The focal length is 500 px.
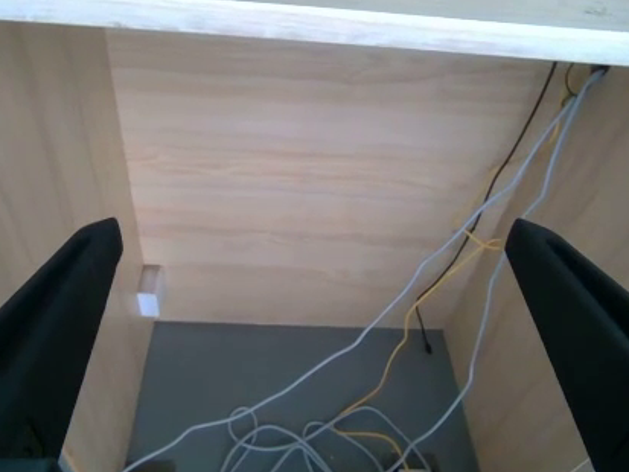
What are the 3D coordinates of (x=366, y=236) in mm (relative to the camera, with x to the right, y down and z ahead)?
(105, 5, 1075)

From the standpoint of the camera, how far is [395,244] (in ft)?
3.595

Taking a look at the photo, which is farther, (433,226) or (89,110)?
(433,226)

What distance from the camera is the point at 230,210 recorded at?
100.1 centimetres

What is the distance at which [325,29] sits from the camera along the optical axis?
285mm

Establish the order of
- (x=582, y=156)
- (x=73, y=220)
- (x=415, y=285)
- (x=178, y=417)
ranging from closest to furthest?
(x=73, y=220), (x=582, y=156), (x=178, y=417), (x=415, y=285)

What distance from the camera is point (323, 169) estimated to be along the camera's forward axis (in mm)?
953

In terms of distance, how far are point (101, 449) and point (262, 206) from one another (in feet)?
1.692

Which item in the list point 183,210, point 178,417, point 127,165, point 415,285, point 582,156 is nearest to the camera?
point 582,156

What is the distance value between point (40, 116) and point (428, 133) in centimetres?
61.2

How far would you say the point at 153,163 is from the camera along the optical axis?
0.912 m

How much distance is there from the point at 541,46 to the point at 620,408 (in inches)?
9.96

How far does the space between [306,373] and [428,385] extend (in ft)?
0.925

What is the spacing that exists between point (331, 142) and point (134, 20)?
0.651 meters

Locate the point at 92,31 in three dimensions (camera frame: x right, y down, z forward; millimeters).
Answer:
(-304, -279, 703)

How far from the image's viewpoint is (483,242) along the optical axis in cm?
109.1

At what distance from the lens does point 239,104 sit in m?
0.849

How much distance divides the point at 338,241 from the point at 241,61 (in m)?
0.428

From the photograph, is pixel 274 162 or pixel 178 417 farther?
pixel 178 417

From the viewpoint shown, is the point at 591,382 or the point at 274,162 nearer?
the point at 591,382

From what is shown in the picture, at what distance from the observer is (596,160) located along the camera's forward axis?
2.660ft

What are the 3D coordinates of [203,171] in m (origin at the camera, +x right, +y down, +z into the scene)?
(-0.201, -0.114, 0.931)

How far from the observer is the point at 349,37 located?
0.290 metres
